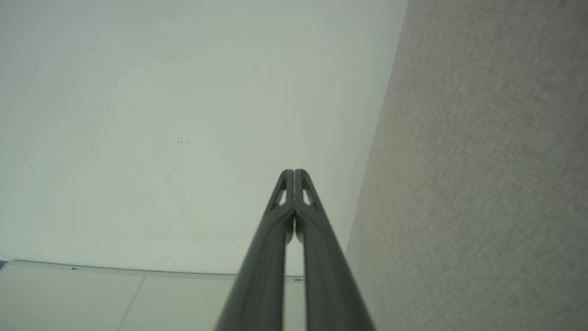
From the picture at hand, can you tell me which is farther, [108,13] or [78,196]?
[78,196]

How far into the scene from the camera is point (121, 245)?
0.935 metres

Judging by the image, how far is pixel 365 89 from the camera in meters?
0.560

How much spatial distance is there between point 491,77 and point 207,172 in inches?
28.57

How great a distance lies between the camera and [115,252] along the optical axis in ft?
3.161

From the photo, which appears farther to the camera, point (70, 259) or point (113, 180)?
point (70, 259)

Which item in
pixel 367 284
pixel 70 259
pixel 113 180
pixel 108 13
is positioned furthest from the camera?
pixel 70 259

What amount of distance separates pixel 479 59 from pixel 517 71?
0.036 meters

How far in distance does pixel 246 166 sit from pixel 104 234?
2.333 ft

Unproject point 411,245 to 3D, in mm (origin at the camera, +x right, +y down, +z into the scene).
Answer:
(142, 98, 263)

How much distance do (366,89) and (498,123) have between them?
17.28 inches

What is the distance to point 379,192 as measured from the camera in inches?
14.64

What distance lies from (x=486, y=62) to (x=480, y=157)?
0.233ft

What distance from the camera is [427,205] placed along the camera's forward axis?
23.2 cm

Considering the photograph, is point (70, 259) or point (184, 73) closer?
point (184, 73)

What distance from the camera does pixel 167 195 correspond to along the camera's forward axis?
2.624 feet

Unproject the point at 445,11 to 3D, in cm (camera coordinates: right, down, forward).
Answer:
(14.7, -14.5, 20.8)

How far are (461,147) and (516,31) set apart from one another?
0.088 meters

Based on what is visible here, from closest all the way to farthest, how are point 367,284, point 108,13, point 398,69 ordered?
1. point 398,69
2. point 367,284
3. point 108,13

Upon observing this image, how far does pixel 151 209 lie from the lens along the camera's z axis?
33.26 inches

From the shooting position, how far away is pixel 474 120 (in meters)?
0.172

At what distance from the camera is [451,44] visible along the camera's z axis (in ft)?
0.654

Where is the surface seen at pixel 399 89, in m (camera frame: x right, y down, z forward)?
(0.148, -0.102, 0.308)
